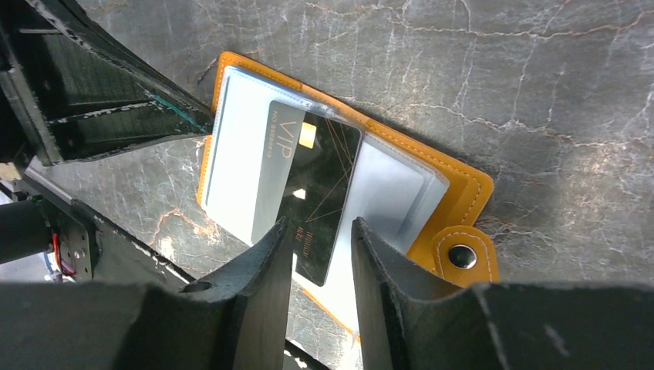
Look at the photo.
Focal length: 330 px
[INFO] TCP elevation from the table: 1.0 inches.
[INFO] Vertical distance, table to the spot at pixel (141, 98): 1.7 inches.
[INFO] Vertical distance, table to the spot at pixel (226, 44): 0.0 inches.
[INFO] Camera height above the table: 5.7 inches.
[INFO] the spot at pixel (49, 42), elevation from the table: 3.0 inches.
